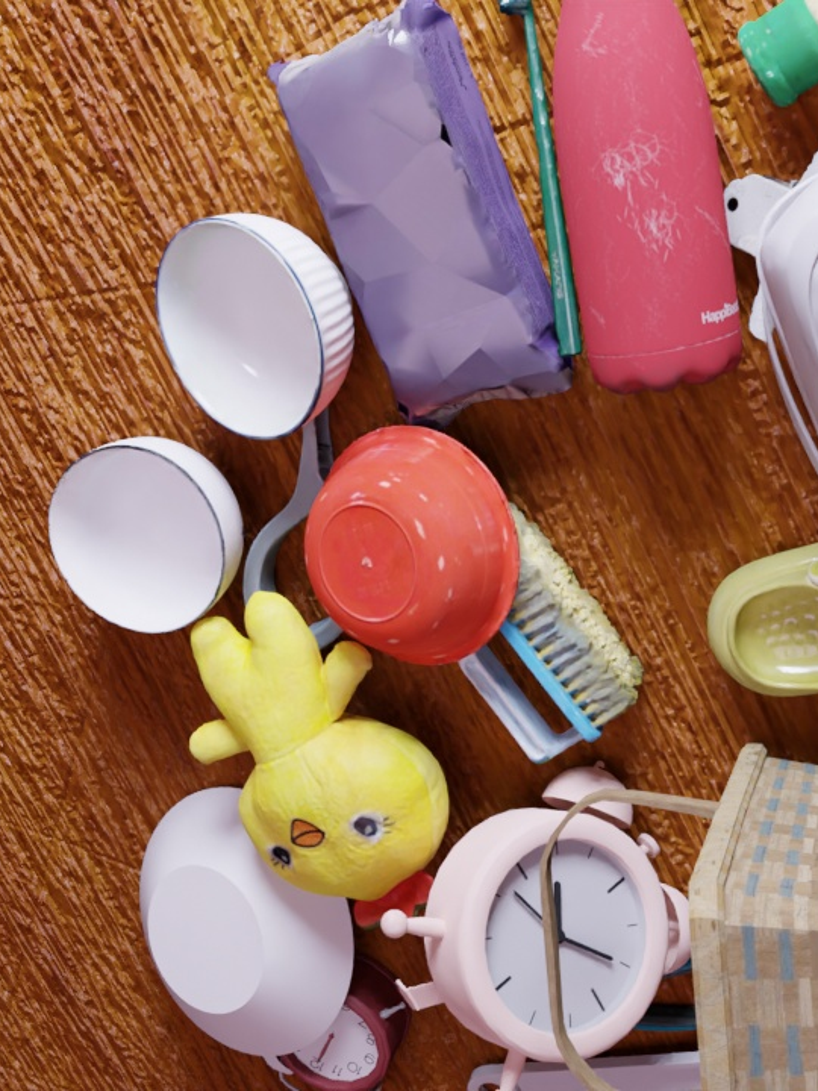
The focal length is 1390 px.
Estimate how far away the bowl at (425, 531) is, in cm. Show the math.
Edges: (416, 425), (416, 664)
Actual span across the line of sight ~ 12.5 cm
Span in pixels = 664 - 425 = 239 px
Depth = focal length * actual span / span in pixels = 1390 * 12.5 / 239 = 72.7 cm
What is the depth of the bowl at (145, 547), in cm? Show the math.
Edges: (150, 436), (150, 634)
Actual span across the line of sight ~ 11.5 cm
Span in pixels = 634 - 436 = 198 px
Depth = focal length * actual span / span in pixels = 1390 * 11.5 / 198 = 80.7 cm
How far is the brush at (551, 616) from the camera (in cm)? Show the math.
Edges: (508, 503), (641, 681)
Actual span across the line of sight ~ 12.1 cm
Span in pixels = sqrt((641 - 508)**2 + (681 - 503)**2) = 222 px
Depth = focal length * actual span / span in pixels = 1390 * 12.1 / 222 = 75.8 cm
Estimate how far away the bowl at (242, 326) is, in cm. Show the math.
Edges: (254, 214), (254, 439)
Actual span across the line of sight ~ 11.8 cm
Span in pixels = 439 - 214 = 225 px
Depth = focal length * actual span / span in pixels = 1390 * 11.8 / 225 = 72.9 cm
